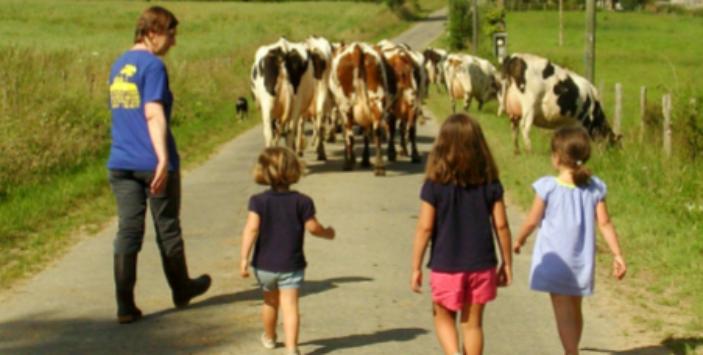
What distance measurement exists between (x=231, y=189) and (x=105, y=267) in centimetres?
484

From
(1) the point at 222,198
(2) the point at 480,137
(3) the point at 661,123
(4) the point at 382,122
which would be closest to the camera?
(2) the point at 480,137

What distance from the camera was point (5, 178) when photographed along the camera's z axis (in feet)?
40.8

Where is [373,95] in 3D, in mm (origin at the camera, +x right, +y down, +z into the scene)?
(316, -1180, 15803)

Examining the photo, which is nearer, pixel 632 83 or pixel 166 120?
pixel 166 120

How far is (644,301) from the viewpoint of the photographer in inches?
320

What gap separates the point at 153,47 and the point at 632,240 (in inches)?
198

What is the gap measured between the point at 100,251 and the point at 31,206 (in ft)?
6.49

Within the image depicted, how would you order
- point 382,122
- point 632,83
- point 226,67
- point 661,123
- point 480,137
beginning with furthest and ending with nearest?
1. point 632,83
2. point 226,67
3. point 661,123
4. point 382,122
5. point 480,137

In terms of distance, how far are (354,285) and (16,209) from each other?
4.44 metres

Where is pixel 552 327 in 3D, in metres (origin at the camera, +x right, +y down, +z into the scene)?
(1.34, 1.00, 7.35)

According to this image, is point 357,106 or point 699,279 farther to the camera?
point 357,106

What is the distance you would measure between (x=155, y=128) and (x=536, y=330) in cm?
283

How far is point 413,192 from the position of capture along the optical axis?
45.3ft

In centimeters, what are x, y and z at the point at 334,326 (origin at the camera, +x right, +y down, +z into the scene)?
(-11, 97, 728)

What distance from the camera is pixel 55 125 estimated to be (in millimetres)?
15396

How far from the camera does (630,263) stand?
9254 millimetres

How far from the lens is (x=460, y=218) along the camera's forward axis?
18.8 ft

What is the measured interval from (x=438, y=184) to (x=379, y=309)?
2189mm

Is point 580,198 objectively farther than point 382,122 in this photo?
No

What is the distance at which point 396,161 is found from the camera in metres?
17.1

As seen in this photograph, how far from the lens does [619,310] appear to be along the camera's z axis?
788cm

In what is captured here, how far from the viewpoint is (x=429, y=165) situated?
19.1 ft
